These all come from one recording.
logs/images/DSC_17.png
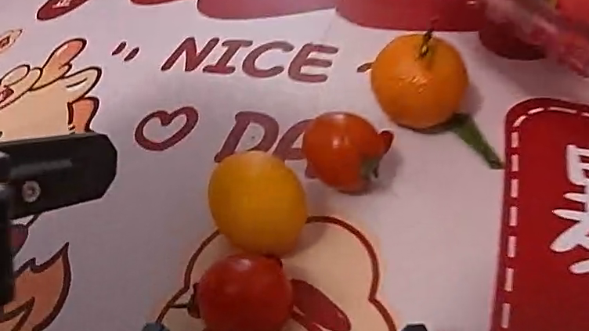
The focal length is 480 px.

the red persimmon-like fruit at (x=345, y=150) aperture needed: 3 centimetres
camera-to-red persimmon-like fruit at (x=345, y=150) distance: 16 centimetres
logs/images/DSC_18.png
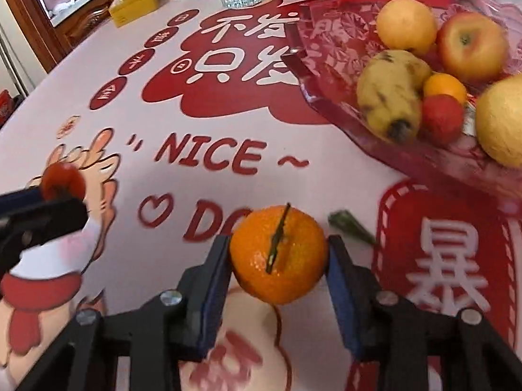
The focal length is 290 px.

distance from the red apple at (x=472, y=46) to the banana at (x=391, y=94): 13 centimetres
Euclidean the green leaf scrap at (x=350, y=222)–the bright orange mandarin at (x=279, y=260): 8 centimetres
